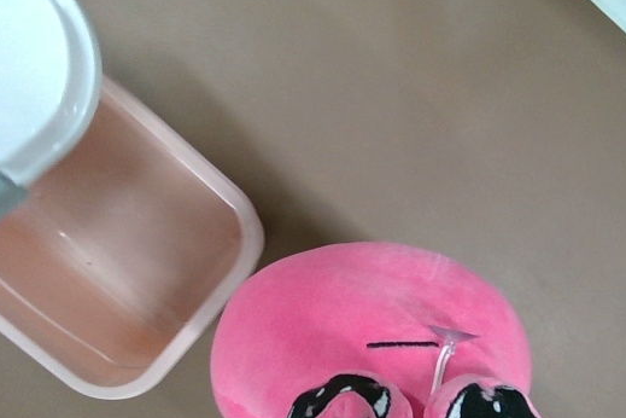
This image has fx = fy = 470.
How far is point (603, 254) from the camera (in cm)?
55.2
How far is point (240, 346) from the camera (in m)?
0.225
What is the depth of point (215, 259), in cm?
54.2
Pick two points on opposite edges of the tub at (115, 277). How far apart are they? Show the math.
Real span ≈ 23.4 cm
Edge pixels: (35, 359), (196, 151)
Apparent span = √((196 − 35)² + (359 − 151)²) = 263 px
